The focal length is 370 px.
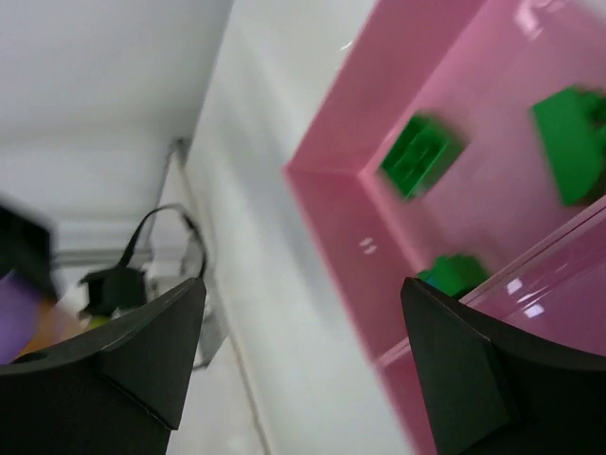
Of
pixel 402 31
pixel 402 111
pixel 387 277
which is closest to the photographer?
pixel 402 31

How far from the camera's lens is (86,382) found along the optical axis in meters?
0.07

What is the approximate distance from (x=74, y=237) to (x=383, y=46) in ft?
3.04

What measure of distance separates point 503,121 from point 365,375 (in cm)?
21.6

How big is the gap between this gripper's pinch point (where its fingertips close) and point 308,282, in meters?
0.23

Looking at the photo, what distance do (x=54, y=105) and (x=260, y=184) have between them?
44.5 cm

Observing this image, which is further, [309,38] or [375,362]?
[309,38]

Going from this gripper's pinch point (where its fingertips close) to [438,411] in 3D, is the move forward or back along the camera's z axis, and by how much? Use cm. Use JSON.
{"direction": "back", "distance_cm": 3.9}

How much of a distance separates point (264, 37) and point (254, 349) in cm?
38.1

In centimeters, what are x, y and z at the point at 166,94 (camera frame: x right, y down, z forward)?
(-26.6, -25.5, 68.6)

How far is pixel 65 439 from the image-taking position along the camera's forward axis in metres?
0.06

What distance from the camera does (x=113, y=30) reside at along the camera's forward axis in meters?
0.57

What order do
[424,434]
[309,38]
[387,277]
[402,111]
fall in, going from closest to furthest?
1. [424,434]
2. [387,277]
3. [402,111]
4. [309,38]

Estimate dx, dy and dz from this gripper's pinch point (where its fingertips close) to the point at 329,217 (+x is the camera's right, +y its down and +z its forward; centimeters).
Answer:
(1.7, -3.2, 10.8)

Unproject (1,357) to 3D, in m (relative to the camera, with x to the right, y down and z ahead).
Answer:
(-0.133, 0.054, 0.159)

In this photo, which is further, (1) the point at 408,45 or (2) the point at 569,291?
(1) the point at 408,45

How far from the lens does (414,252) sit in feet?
0.86

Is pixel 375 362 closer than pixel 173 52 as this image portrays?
Yes

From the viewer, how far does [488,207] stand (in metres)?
0.22

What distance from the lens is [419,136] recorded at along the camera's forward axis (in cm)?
22.4

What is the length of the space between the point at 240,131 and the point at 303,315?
0.26m

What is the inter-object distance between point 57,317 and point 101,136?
622 mm

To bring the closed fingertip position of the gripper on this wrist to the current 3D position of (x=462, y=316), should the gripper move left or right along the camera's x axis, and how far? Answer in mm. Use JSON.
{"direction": "right", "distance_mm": 44}

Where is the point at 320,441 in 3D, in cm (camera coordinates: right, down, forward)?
(1.0, 20.3, 35.9)

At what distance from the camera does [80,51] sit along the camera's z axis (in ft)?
1.89

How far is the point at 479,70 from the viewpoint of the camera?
22.0cm

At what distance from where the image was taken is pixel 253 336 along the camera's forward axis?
18.66 inches
